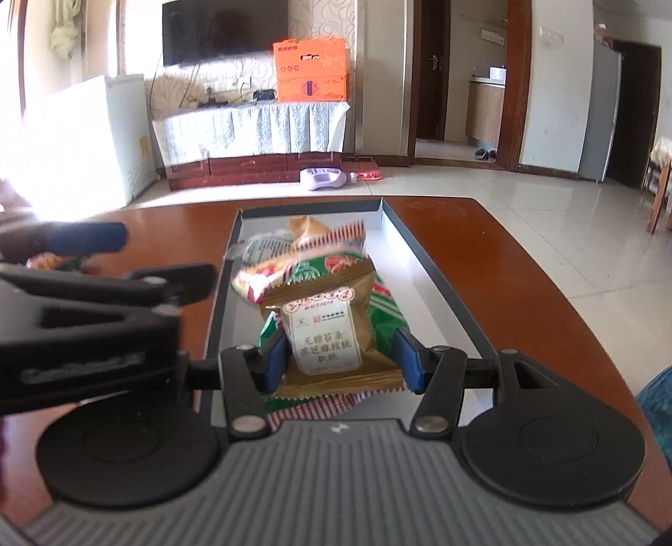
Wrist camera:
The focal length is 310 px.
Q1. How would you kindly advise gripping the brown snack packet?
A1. Gently, to avoid crushing it.

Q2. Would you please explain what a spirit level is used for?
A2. A spirit level is used to check whether a surface is perfectly horizontal or vertical.

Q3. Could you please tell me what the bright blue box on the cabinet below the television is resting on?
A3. The box on the cabinet is actually orange, and it rests on a pale patterned cloth.

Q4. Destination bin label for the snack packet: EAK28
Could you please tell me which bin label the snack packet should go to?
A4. Bin EAK28

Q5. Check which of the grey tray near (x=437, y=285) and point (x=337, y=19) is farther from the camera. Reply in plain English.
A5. Point (x=337, y=19), I'd say.

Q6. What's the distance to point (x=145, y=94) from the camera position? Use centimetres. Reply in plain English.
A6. It's about 180 cm away.

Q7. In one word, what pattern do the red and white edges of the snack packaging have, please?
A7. Striped

